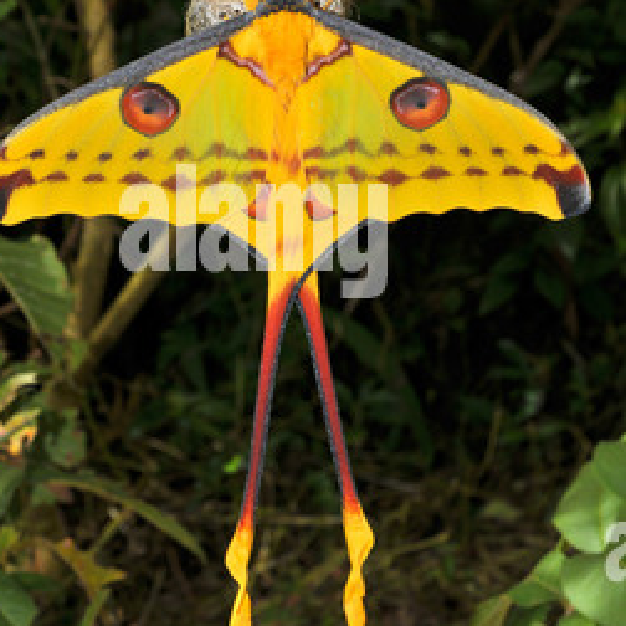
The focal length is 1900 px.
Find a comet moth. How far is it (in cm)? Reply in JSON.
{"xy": [276, 140], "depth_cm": 49.8}
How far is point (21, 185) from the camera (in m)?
0.480
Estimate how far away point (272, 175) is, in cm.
49.6
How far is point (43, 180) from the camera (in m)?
0.483
